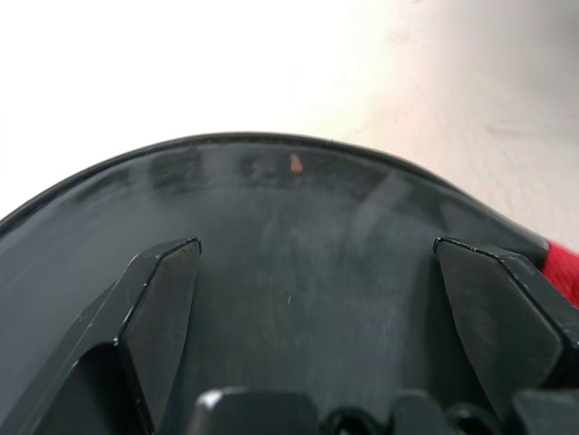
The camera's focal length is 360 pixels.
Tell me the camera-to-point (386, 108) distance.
14.9 centimetres
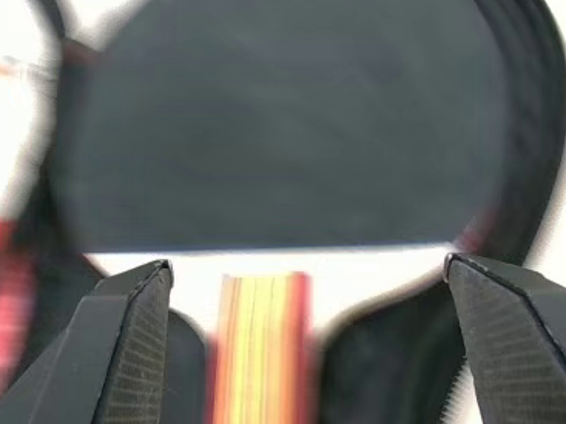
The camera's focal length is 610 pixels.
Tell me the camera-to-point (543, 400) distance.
7.4 centimetres
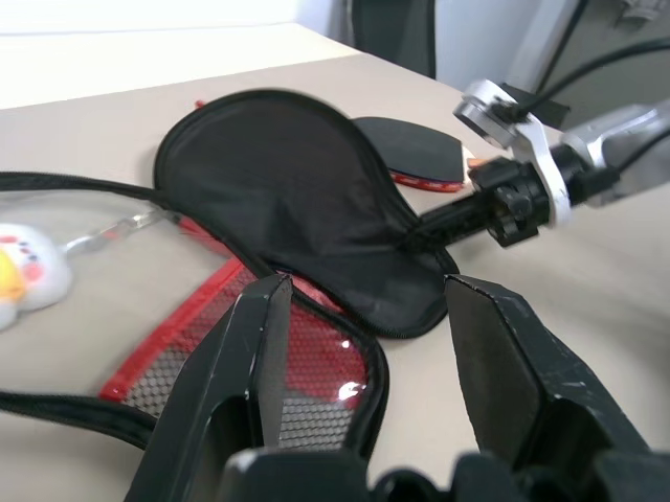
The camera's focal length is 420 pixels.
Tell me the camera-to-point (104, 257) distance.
27.0 centimetres
